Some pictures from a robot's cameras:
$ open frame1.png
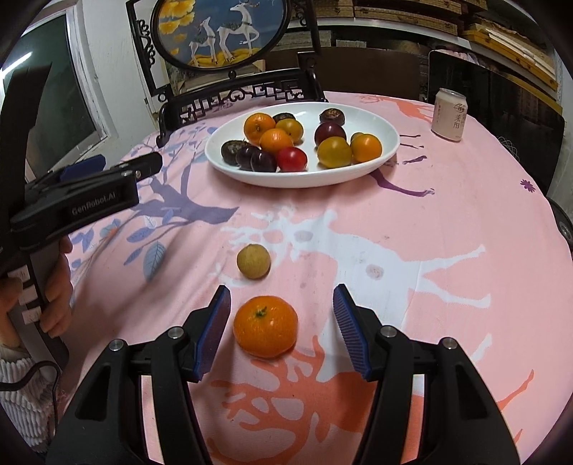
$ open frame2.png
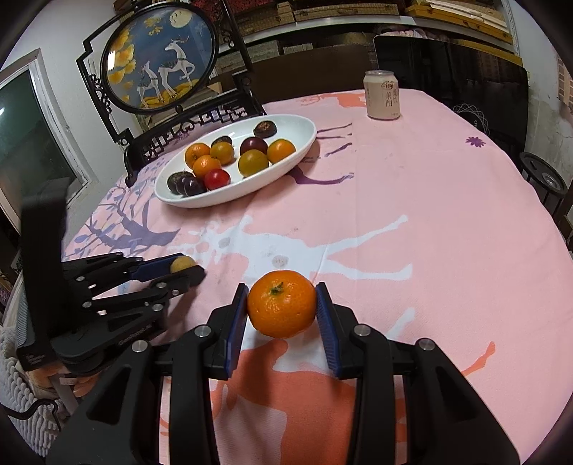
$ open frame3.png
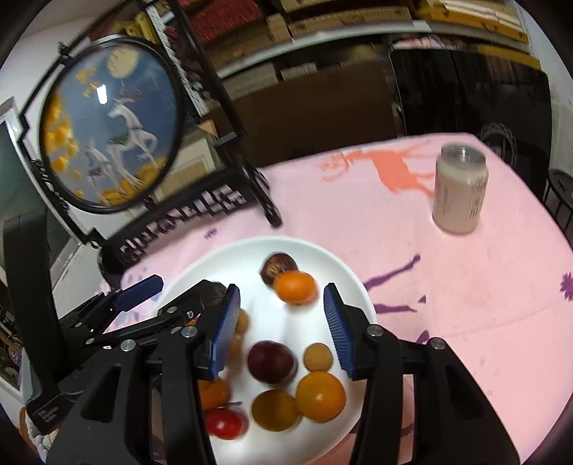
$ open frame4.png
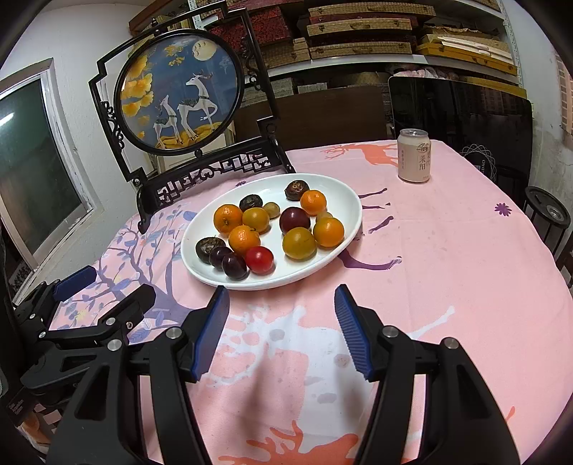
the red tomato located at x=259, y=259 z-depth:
23.9 cm
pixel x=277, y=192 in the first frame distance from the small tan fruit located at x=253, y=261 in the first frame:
9.7 cm
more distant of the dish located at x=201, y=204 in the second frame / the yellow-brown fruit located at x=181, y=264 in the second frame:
The dish
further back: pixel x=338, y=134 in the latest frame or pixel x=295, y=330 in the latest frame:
Pixel x=338, y=134 in the latest frame
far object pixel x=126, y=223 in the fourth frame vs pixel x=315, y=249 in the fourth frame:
Pixel x=126, y=223 in the fourth frame
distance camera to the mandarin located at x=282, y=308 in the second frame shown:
10.1 cm
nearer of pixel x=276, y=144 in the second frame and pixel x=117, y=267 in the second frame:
Pixel x=117, y=267 in the second frame
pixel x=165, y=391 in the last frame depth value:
4.6 cm
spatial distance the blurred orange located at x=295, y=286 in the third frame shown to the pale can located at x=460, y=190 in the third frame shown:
18.9 cm
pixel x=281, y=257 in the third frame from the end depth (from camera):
18.5 cm
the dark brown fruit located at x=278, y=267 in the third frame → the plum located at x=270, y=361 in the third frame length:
10.2 cm
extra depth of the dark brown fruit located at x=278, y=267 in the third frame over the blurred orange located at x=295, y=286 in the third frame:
3.4 cm
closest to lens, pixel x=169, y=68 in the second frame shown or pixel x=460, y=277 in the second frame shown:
Pixel x=460, y=277 in the second frame shown
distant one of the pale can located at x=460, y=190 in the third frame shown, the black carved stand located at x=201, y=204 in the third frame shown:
The black carved stand
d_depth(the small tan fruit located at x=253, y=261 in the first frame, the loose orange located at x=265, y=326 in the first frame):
4.2 cm
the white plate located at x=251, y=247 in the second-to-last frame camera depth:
26.4 cm
